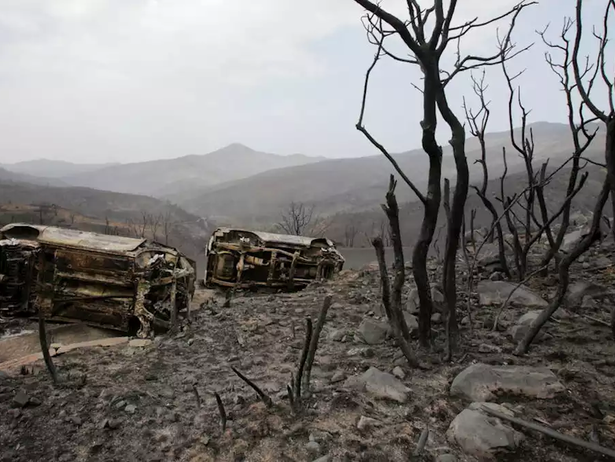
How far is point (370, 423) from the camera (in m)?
2.955
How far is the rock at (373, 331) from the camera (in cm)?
455.9
